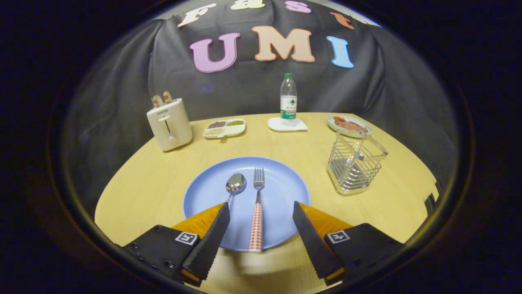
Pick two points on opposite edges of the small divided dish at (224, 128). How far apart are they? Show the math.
True size ≈ 16.4 cm
Edges: (203, 131), (246, 125)
Size in pixels = √((246 − 203)² + (131 − 125)²) = 43 px
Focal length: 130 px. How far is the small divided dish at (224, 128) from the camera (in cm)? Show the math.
Depth = focal length × true size / size in pixels = 130 × 16.4 / 43 = 49.6 cm
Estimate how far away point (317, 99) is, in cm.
69.7
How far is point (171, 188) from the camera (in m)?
0.236
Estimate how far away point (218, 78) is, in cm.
60.6
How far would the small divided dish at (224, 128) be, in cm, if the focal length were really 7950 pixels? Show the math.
Depth = focal length × true size / size in pixels = 7950 × 16.4 / 43 = 3032.1 cm
